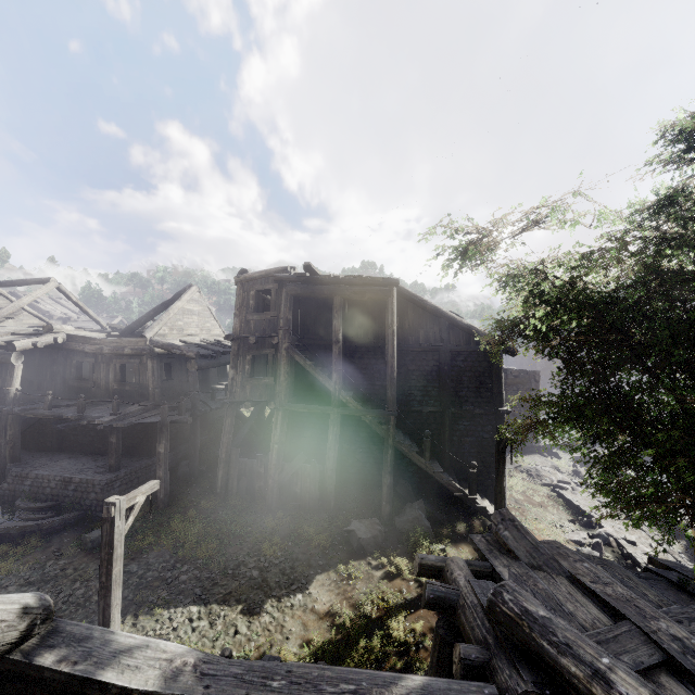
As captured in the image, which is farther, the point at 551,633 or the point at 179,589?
the point at 179,589

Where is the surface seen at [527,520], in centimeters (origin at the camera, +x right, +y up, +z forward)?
(797, -768, 1541)

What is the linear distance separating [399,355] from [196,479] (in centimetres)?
1111

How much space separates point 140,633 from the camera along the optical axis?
9133 mm

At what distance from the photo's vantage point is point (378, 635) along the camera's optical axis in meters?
9.12

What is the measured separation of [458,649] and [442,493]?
13.6 meters

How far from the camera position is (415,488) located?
1620 centimetres

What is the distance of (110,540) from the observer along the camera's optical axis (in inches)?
273

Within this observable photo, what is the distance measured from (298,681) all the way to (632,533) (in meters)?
18.2

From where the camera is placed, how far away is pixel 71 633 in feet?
9.87

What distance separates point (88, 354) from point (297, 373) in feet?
33.5

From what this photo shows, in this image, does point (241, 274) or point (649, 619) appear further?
point (241, 274)

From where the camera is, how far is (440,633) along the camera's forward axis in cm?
491

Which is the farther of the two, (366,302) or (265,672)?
(366,302)

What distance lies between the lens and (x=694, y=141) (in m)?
5.98

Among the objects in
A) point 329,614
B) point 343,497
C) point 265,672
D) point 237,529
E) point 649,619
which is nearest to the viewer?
point 265,672

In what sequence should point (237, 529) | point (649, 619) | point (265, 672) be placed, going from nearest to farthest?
point (265, 672) → point (649, 619) → point (237, 529)

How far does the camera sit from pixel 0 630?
8.65 feet

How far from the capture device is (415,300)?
16.5 m

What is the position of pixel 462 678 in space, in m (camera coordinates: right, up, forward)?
(1.06, -3.07, 3.23)

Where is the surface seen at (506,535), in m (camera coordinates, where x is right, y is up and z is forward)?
(2.53, -3.00, 5.54)

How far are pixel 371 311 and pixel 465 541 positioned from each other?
34.0 feet

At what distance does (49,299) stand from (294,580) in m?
56.8
